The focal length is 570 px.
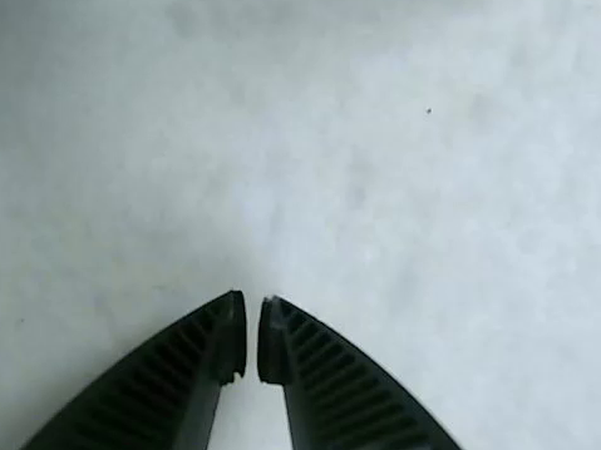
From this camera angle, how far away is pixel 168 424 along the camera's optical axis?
3.62 inches

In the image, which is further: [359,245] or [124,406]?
[359,245]

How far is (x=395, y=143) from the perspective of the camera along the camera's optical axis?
15.0cm

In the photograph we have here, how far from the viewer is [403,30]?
15.4 centimetres

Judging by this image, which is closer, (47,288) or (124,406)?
(124,406)

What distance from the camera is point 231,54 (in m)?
0.149

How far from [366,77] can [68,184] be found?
0.082 metres

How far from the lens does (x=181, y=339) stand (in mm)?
117

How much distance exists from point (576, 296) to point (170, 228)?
105 mm

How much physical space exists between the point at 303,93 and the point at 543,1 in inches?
2.74

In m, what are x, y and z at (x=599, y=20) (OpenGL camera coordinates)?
(0.080, 0.055, -0.159)

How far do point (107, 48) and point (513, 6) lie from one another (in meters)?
0.108

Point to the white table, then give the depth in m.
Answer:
(398, 192), 0.149 m

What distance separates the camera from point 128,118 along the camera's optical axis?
0.144 m

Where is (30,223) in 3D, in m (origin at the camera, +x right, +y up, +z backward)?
(-0.067, 0.000, -0.139)

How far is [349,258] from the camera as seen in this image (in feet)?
0.478

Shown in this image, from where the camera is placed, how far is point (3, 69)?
142mm
